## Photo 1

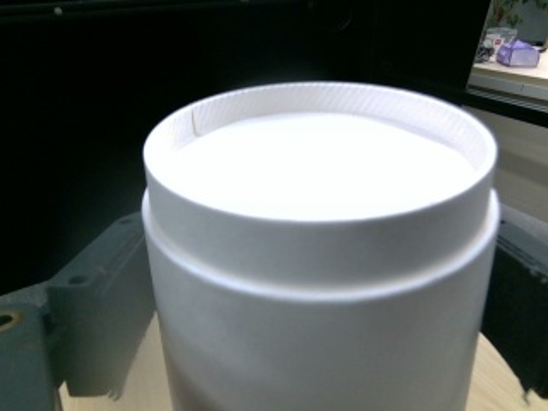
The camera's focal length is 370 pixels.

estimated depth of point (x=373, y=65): 1.23m.
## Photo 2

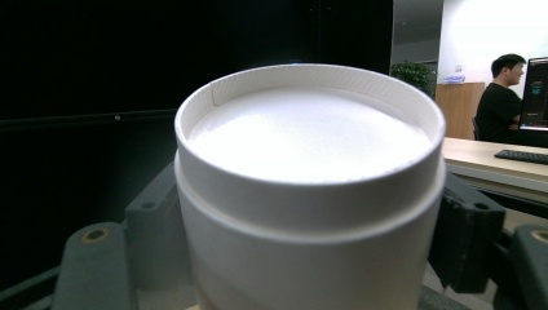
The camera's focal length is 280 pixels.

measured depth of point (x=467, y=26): 4.07m.
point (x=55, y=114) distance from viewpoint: 1.04m.
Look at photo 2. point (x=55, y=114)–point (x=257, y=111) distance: 1.26m.
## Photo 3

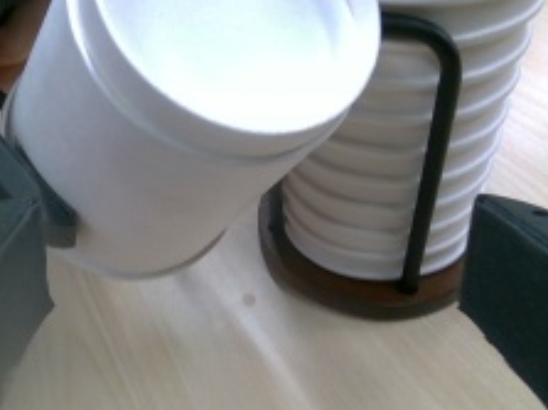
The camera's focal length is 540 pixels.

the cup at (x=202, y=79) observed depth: 0.10m.
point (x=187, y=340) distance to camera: 0.23m.
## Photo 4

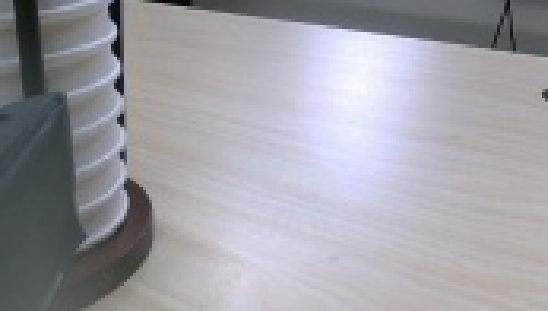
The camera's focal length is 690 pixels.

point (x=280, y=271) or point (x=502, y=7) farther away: Point (x=502, y=7).
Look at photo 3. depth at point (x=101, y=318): 0.24m.
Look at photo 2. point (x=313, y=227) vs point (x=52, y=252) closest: Point (x=313, y=227).
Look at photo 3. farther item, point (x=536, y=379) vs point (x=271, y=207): Point (x=271, y=207).
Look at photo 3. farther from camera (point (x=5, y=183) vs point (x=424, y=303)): Point (x=424, y=303).
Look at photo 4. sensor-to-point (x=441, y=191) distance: 0.30m.
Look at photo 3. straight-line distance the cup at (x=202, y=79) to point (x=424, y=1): 0.08m.
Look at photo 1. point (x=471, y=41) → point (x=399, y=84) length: 0.24m.
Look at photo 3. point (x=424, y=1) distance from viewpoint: 0.15m.
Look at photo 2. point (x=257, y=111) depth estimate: 0.09m.
